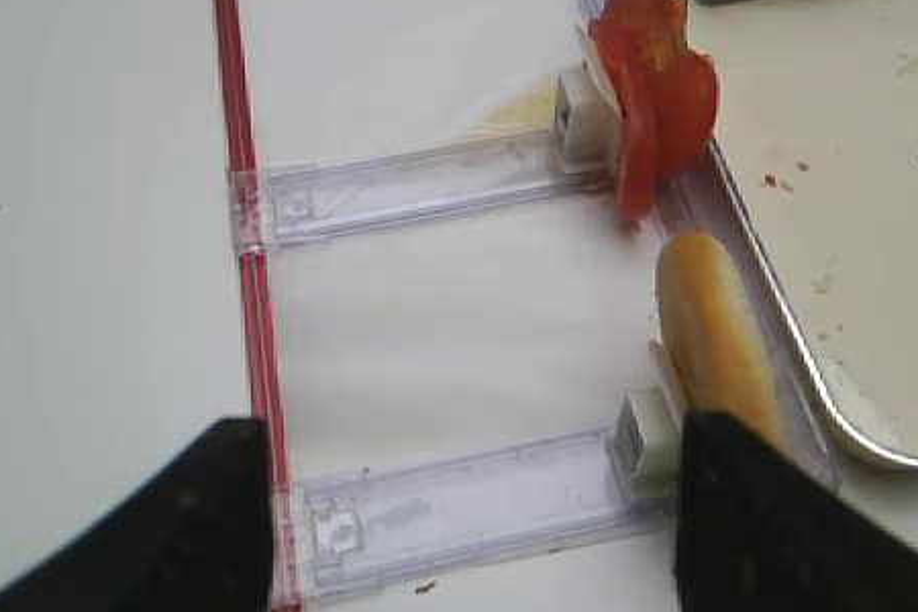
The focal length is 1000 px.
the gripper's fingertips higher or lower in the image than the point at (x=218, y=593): higher
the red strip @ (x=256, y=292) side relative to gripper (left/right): left
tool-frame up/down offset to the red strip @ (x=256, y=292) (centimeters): down 8.3
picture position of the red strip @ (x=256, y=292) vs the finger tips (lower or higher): higher
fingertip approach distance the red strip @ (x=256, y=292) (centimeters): 25.1
